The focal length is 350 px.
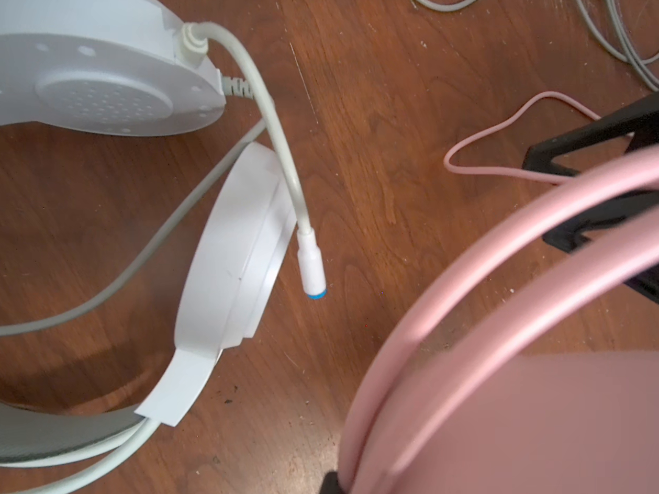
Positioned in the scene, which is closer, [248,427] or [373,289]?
[248,427]

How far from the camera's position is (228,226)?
135mm

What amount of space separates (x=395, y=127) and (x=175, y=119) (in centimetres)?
15.1

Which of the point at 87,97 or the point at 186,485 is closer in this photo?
the point at 87,97

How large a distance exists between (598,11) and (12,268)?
1.641 feet

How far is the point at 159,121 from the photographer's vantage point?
0.647 feet

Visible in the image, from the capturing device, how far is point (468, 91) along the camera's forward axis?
0.961ft

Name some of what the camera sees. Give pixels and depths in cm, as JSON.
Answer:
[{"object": "white headset", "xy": [77, 82], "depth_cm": 15.4}]

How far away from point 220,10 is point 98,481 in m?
0.277

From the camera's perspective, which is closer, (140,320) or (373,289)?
(140,320)

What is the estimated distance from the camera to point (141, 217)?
221mm

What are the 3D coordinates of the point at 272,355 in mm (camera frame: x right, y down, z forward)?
(-37, 68, 230)

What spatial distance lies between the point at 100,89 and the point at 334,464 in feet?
0.774

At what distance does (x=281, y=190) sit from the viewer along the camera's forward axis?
0.502 ft

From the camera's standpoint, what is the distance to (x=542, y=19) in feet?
1.055

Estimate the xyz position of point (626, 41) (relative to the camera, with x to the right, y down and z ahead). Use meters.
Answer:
(0.285, -0.182, 0.339)

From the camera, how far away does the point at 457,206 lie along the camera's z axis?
0.280 metres

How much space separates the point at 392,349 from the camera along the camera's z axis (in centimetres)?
6.4
